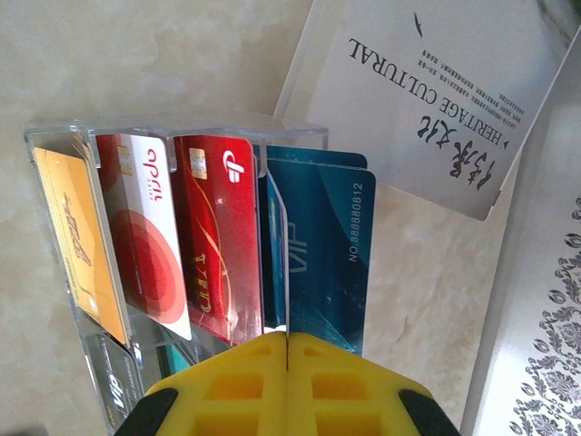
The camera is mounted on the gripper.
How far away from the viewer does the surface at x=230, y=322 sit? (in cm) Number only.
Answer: 15
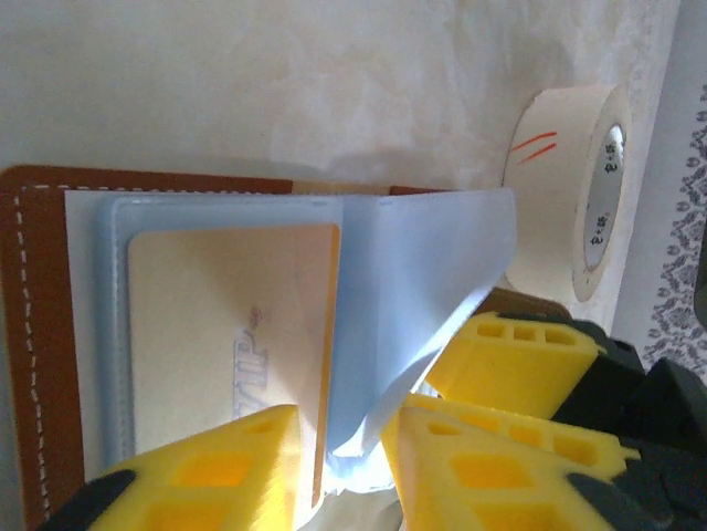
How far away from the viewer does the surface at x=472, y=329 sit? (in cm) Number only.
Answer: 16
